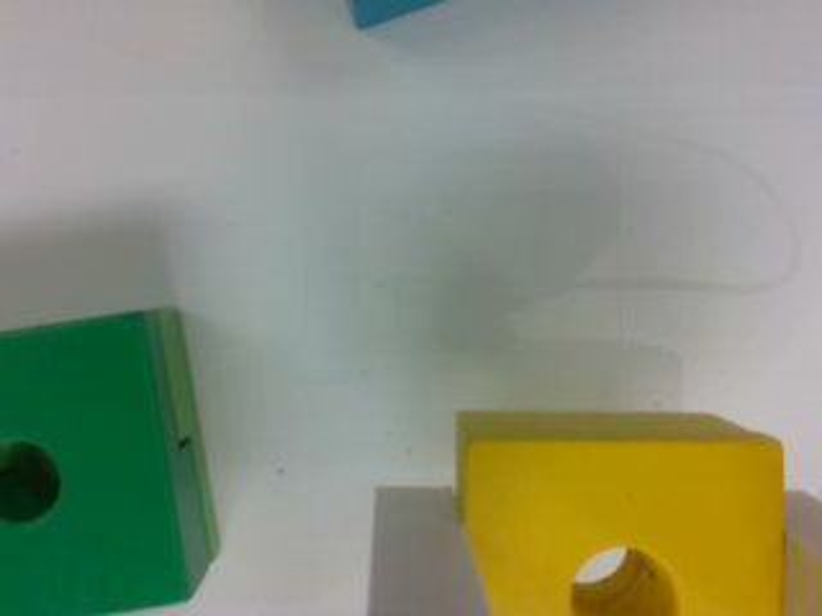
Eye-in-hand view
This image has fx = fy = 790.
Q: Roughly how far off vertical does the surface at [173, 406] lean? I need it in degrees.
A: 0
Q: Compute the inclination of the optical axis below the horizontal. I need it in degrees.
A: 87
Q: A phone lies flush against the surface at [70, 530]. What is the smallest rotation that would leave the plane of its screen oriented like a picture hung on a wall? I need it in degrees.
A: 90
